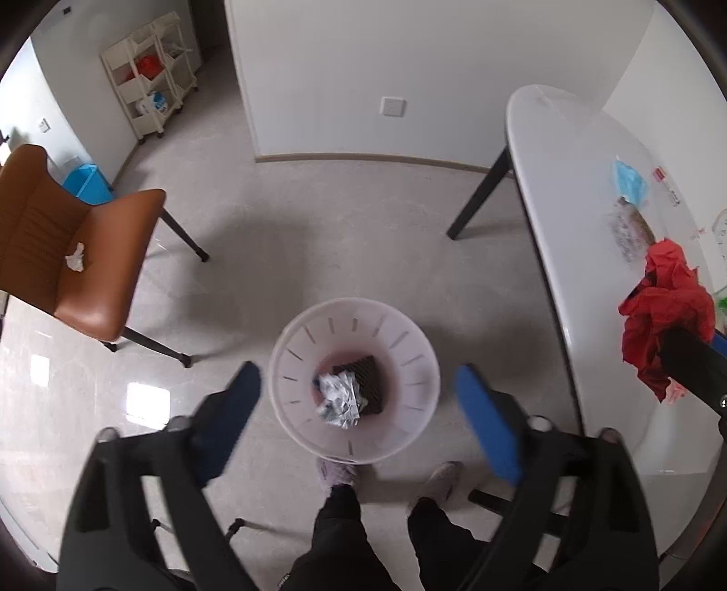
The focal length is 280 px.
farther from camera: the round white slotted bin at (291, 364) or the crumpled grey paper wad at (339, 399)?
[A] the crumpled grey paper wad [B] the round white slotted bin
[A]
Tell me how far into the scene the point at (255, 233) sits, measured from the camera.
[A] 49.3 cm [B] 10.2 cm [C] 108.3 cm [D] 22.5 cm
[C]
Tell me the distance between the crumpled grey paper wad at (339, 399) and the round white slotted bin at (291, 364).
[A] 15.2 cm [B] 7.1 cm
[A]
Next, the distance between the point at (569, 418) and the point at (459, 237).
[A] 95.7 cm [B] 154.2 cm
[A]
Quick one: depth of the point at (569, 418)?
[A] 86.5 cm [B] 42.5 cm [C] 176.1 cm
[A]
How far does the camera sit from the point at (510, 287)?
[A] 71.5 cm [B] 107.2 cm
[B]
